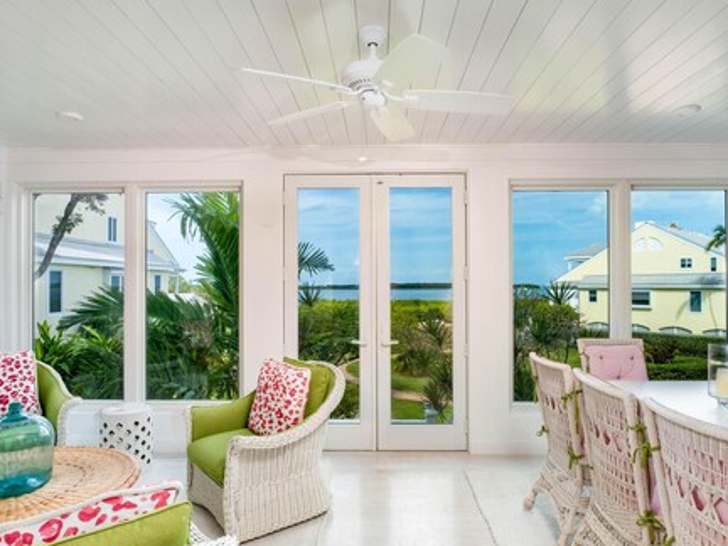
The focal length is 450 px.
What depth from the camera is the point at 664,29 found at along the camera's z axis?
1976mm

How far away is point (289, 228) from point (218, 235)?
64cm

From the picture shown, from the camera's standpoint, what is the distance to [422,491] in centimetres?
291

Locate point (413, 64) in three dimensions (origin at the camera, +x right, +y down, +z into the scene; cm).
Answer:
(18, -74, 164)

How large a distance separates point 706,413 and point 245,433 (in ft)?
7.90

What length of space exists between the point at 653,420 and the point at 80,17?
8.77ft

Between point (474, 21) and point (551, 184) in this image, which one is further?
point (551, 184)

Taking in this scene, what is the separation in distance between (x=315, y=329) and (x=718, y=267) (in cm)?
338

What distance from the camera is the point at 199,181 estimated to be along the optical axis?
3.80 meters

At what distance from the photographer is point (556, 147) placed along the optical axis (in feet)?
11.9

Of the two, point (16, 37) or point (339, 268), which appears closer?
point (16, 37)

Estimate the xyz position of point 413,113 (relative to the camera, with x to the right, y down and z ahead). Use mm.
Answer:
(330, -1046, 3016)

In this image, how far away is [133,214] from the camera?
383 centimetres

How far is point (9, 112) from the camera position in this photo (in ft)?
9.86

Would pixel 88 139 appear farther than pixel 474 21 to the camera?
Yes

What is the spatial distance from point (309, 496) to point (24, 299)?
2.97 meters

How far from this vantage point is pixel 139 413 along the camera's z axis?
3.17m

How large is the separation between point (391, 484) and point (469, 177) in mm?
2395

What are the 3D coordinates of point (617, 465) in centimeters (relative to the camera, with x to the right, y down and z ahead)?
(103, 78, 179)

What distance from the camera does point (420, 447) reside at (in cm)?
366

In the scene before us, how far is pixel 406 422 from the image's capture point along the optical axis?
370 cm

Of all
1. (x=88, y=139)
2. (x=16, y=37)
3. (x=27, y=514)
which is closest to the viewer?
(x=27, y=514)

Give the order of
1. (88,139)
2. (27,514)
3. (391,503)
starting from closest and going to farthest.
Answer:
(27,514) < (391,503) < (88,139)
